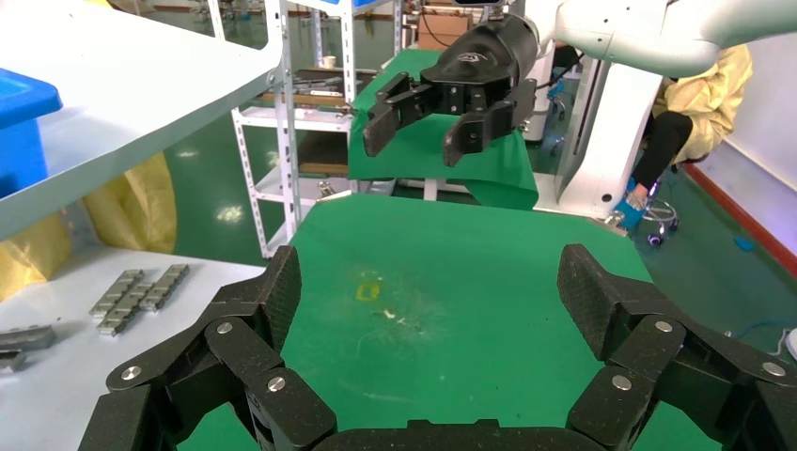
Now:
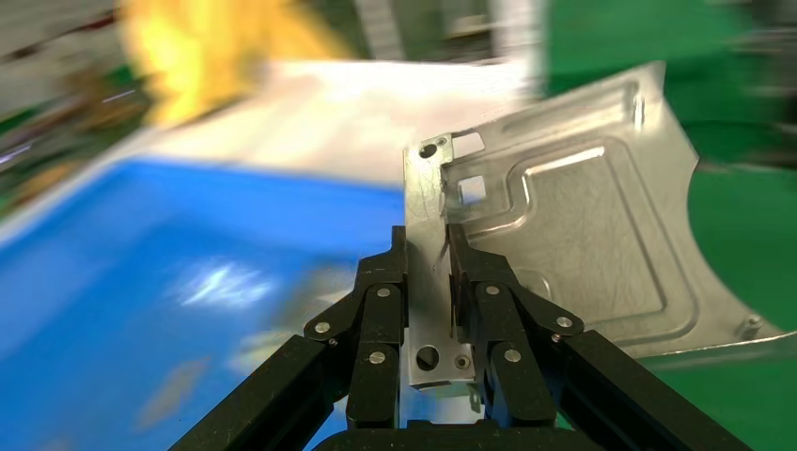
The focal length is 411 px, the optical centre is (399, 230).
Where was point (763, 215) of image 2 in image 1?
[443, 237]
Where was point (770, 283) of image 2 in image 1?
[427, 287]
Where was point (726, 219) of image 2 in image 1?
[416, 237]
